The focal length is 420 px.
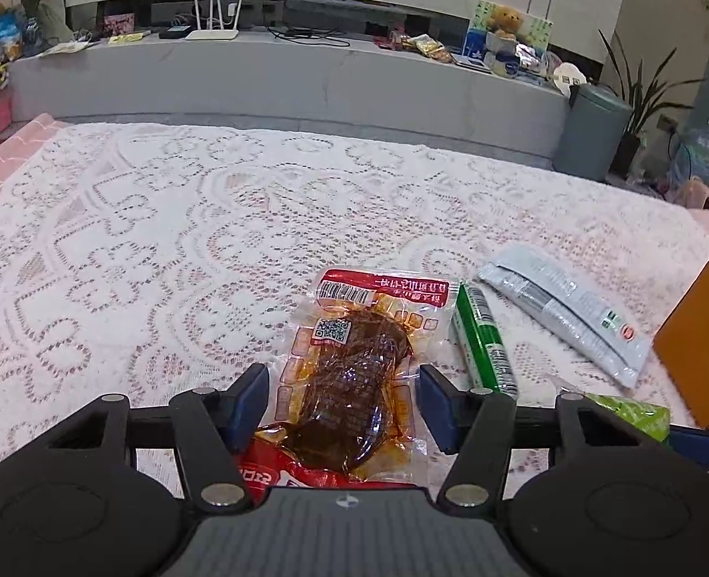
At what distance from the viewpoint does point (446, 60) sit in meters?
1.388

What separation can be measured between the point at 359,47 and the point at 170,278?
1430 millimetres

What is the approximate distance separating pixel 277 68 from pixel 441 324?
139.1 centimetres

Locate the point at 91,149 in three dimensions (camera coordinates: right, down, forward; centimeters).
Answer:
(-27.0, -14.1, 35.1)

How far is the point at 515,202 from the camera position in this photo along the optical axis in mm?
376

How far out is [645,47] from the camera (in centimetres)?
141.3

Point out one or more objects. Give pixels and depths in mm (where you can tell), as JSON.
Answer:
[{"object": "long grey media console", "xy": [287, 76], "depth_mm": 1354}, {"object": "slim green snack tube", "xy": [483, 342], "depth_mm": 209}, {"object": "pale grey wrapper bar", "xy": [563, 309], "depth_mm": 251}, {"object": "lace-covered bench", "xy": [132, 246]}, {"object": "white router", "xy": [213, 20], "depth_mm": 1324}]

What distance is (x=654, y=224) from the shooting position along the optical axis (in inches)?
16.16

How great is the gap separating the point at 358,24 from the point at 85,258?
1.648 metres

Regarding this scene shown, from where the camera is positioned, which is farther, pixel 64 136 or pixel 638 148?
pixel 638 148

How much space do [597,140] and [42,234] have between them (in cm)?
167.1

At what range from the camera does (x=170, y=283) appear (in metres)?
0.237

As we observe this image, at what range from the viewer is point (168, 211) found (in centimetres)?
29.0

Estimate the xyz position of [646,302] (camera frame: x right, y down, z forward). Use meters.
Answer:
(0.250, 0.014, 0.294)

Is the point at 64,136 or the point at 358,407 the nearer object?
the point at 358,407

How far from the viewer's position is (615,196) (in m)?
0.444

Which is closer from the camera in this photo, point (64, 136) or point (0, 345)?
point (0, 345)

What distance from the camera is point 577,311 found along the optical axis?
9.91 inches
